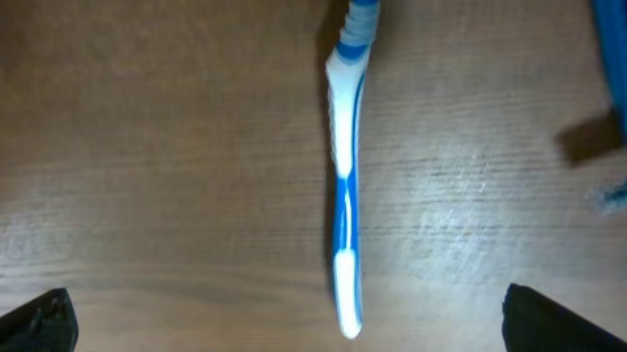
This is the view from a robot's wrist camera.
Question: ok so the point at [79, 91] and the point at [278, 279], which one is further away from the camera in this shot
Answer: the point at [278, 279]

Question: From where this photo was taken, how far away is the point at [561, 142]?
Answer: 14.5 centimeters

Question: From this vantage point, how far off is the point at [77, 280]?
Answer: 17.5 centimeters

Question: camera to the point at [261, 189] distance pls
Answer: 15.2 centimeters

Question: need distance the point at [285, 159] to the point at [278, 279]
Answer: 5.7 centimeters

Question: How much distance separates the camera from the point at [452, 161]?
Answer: 14.8 centimeters

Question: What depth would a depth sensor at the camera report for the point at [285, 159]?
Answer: 14.6 centimeters

